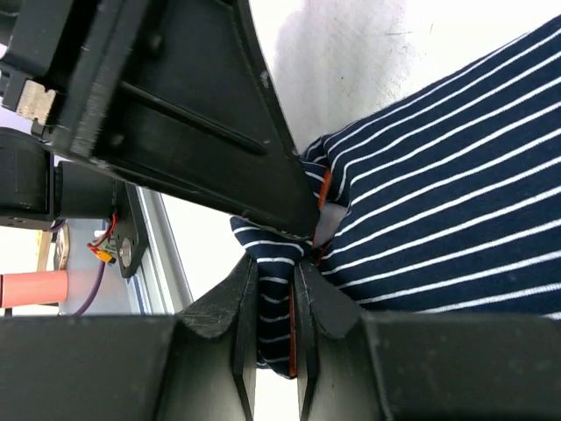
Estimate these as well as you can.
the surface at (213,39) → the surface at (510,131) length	9 cm.
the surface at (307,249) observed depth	14 cm.
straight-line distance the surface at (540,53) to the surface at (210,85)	9 cm.
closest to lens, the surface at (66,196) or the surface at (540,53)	The surface at (540,53).
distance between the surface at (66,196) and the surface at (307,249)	31 cm.
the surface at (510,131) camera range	9 cm.
